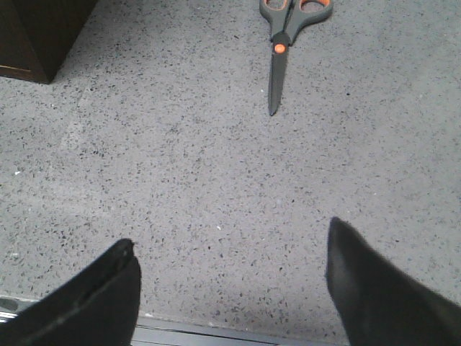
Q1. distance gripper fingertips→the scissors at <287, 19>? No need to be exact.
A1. around 324 mm

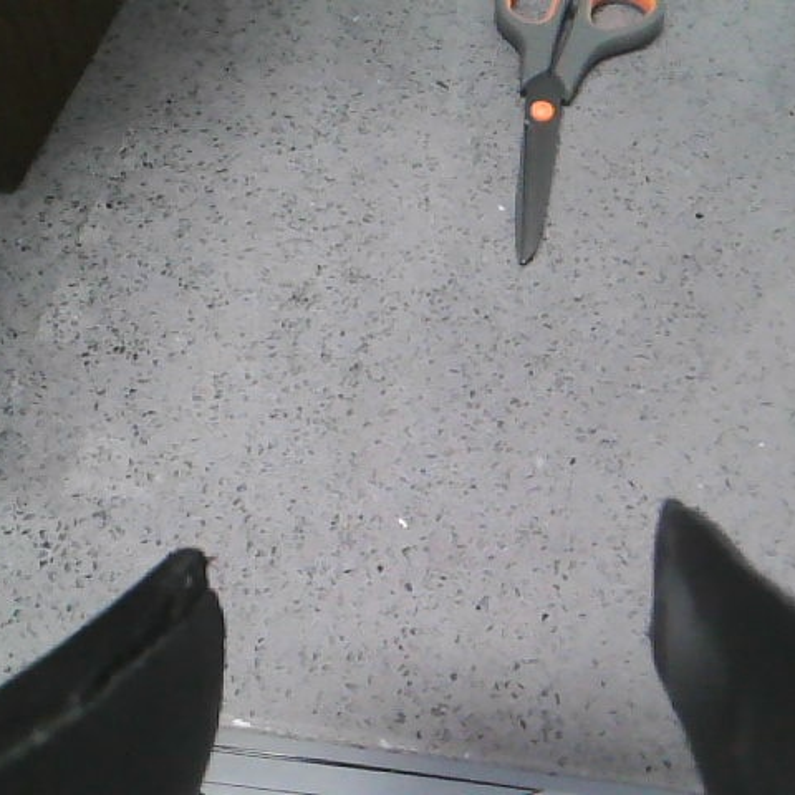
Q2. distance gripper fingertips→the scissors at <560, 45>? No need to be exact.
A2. around 324 mm

